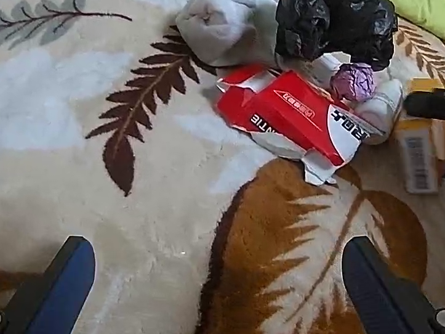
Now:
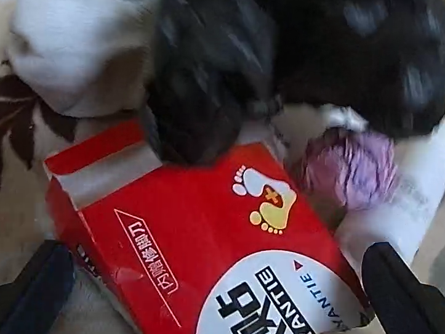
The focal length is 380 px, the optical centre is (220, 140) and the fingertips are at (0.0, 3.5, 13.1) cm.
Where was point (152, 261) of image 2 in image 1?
[299, 106]
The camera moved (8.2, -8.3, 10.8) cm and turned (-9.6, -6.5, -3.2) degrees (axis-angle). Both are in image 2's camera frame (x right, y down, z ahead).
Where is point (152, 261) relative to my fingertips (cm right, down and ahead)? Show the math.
Same point in image 1: (299, 106)
Lens distortion: small
With the camera's turn undone = (299, 106) rotated by (9.6, 6.5, 3.2) degrees = (352, 44)
Shift in y = 44 - 261 = -217 px
Pixels from centre = 44 - 140 = -96 px
Depth = (focal length · move down - pixels from centre · move ahead) / shift = (380 · (-8.3) - (-96) · 10.8) / (-217) = (-3154 - (-1036.8)) / (-217) = -2117.2 / (-217) = 9.8 cm
Right of the camera ≈ -1.8 cm
Down from the camera ≈ 3.3 cm
From the fingertips = (right, down, depth) - fingertips = (-1.8, 3.3, 9.8) - (0.0, 3.5, 13.1) = (-1.8, -0.2, -3.3) cm
Between the fingers? maybe
